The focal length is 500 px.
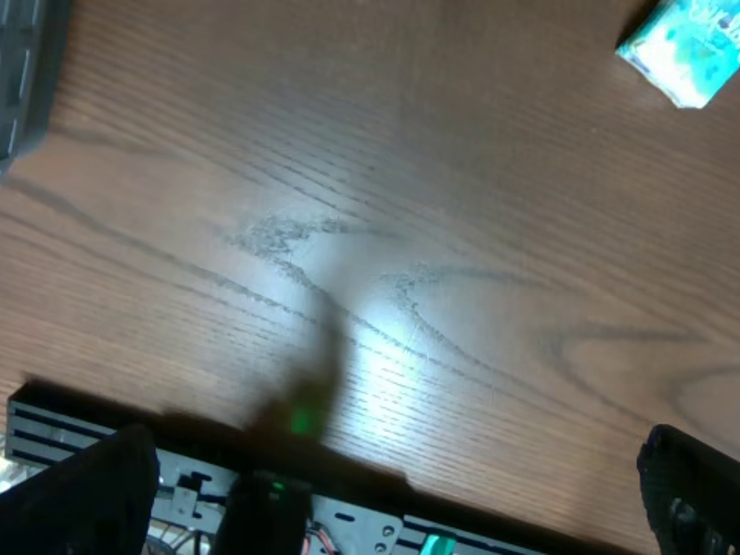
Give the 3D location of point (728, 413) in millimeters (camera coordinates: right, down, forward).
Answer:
(263, 100, 351)

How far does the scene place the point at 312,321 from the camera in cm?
35.1

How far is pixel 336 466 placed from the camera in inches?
15.73

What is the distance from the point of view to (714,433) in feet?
1.175

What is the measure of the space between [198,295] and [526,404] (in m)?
0.247

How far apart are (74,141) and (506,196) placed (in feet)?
0.883

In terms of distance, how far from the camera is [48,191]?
33.0 centimetres

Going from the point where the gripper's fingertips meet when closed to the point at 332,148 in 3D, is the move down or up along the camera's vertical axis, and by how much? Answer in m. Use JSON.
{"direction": "up", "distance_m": 0.112}

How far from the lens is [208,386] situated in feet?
1.245

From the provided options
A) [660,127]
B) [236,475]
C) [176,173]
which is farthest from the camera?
[236,475]

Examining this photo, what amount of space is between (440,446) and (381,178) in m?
0.211

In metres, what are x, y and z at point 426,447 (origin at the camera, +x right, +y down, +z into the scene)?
(0.044, 0.132, 0.385)

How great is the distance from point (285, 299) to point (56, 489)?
27.3 cm

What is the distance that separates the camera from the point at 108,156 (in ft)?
1.043

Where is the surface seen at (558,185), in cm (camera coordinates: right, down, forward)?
(11.5, -5.6, 30.0)

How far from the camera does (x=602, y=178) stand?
0.296m

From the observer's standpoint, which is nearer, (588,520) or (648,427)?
(648,427)

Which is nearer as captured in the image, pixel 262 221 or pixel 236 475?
pixel 262 221

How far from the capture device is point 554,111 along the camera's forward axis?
28.5 centimetres

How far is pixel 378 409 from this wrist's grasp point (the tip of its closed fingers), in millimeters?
287

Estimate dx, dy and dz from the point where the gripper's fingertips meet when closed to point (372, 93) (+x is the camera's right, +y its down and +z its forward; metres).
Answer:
(-0.002, -0.141, 0.195)

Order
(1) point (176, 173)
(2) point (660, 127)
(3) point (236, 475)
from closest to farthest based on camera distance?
(2) point (660, 127) → (1) point (176, 173) → (3) point (236, 475)

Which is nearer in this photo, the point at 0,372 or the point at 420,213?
the point at 420,213

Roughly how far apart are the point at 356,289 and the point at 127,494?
0.252m

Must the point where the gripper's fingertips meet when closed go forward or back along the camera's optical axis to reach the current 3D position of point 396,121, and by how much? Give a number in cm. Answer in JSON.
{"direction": "forward", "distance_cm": 20.0}

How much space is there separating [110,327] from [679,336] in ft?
1.311

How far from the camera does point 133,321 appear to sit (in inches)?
14.28
